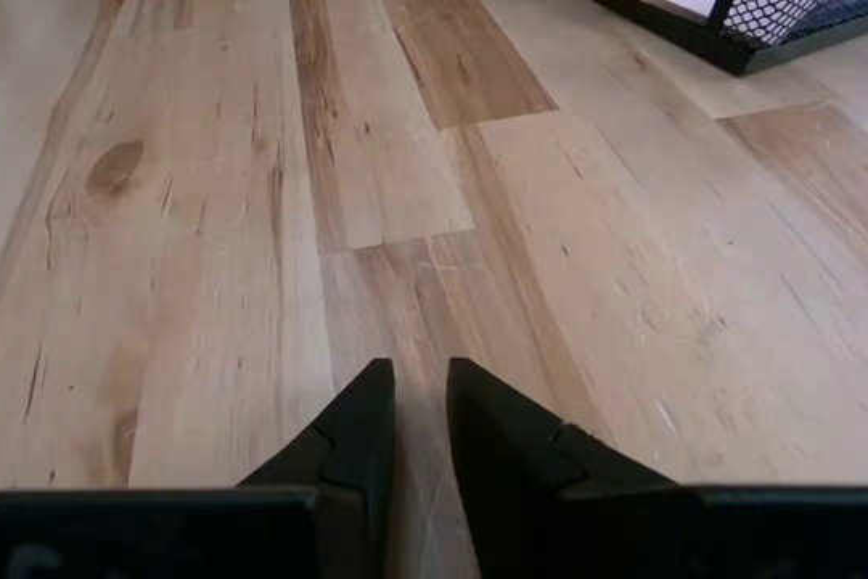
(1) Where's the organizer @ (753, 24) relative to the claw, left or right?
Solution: Right
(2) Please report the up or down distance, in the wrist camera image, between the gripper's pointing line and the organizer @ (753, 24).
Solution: 3.1 inches up
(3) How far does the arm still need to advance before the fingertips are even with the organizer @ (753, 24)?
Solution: About 4.2 inches
